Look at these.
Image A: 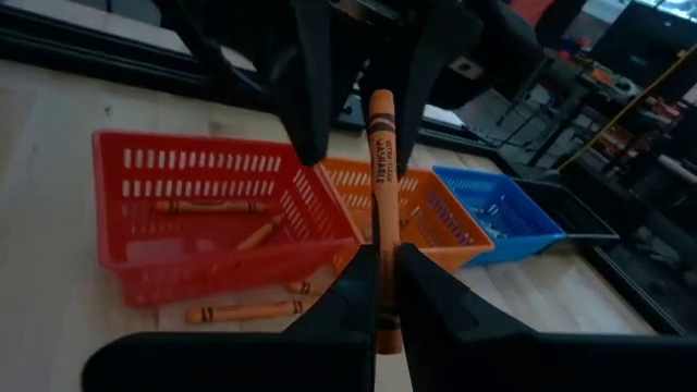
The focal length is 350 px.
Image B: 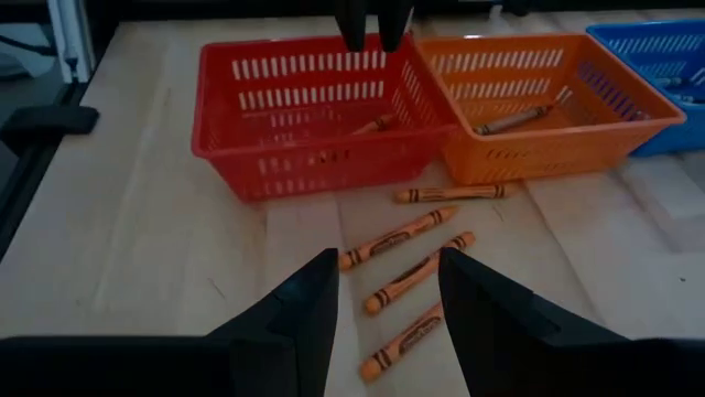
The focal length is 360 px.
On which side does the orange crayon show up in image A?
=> left
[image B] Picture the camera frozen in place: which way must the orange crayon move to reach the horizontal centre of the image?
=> left
